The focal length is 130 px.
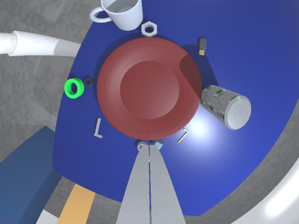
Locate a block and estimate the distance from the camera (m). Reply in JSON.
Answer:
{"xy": [158, 143], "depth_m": 0.321}

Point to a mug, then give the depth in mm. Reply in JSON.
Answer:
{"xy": [122, 18], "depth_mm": 173}

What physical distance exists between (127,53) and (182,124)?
0.208 m

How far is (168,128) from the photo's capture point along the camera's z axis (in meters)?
0.313

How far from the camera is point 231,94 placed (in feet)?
0.647

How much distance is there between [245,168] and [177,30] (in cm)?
58.5

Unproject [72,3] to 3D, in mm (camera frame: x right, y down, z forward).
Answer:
(-703, -989, 712)

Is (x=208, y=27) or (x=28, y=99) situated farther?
(x=28, y=99)

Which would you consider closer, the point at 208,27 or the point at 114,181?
the point at 208,27

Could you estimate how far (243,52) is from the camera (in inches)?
10.22

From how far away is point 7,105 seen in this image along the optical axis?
3.309 feet

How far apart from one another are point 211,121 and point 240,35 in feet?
0.856

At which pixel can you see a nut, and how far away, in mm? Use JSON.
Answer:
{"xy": [149, 25], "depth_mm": 234}

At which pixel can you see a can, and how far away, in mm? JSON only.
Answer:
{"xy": [226, 106], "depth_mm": 188}

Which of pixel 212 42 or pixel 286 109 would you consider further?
pixel 286 109

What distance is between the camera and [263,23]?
8.62 inches

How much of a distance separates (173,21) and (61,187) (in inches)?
96.09

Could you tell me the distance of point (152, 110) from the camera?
1.010 feet

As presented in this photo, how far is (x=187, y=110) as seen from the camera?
0.979 ft

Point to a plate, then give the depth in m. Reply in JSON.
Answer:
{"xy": [149, 88], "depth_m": 0.290}

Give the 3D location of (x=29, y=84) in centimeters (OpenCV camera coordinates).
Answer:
(-131.6, -30.4, 94.7)

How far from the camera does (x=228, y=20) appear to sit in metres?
0.231

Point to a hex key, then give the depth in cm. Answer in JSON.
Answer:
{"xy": [184, 135], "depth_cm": 33.5}
